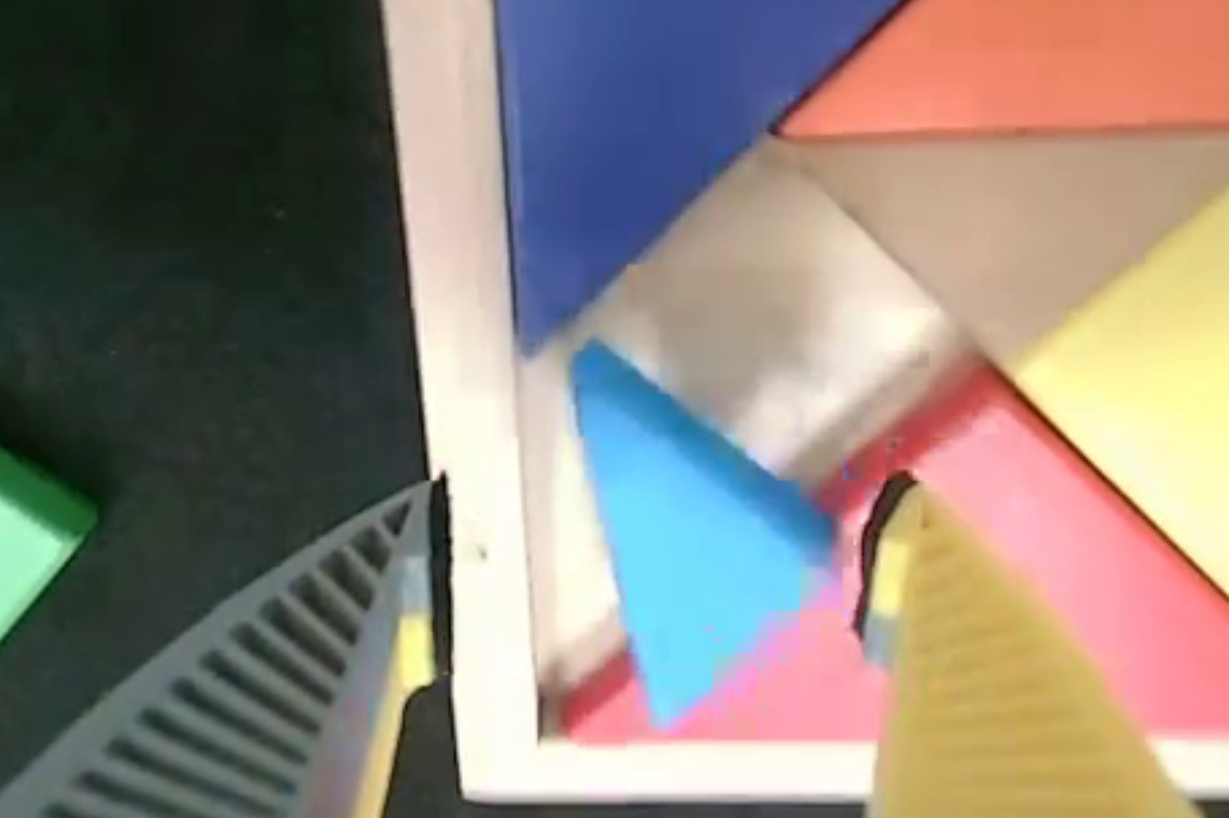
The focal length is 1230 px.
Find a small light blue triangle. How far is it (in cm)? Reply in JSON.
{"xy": [687, 530], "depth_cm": 13.3}
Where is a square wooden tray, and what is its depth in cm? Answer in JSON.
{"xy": [430, 106], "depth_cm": 12.5}
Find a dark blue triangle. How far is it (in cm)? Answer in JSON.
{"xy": [660, 31], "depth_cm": 12.0}
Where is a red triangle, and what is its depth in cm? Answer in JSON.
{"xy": [1084, 606], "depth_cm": 14.3}
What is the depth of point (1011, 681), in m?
0.096
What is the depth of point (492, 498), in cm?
14.5
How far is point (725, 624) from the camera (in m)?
0.136
